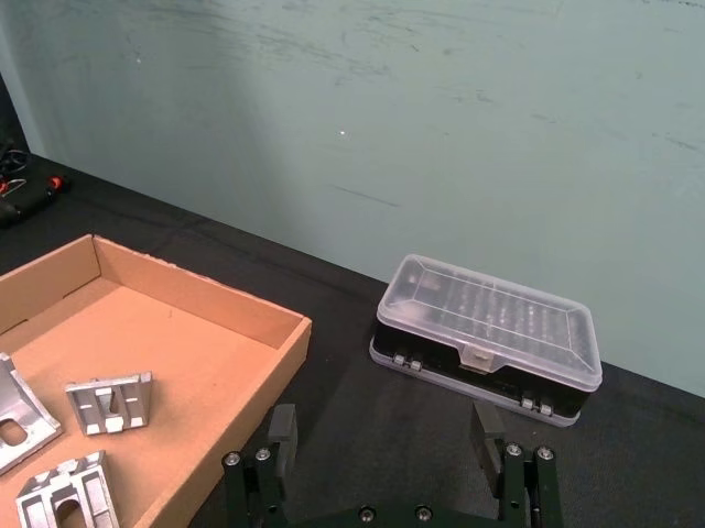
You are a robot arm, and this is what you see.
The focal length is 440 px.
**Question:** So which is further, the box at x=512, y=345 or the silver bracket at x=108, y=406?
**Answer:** Looking at the box at x=512, y=345 and the silver bracket at x=108, y=406, the one further back is the box.

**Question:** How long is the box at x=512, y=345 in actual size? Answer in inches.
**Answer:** Judging from the image, the box at x=512, y=345 is about 6.1in long.

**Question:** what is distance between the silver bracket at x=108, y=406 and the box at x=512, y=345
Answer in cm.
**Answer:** As the crow flies, the silver bracket at x=108, y=406 to the box at x=512, y=345 is 25.4cm.

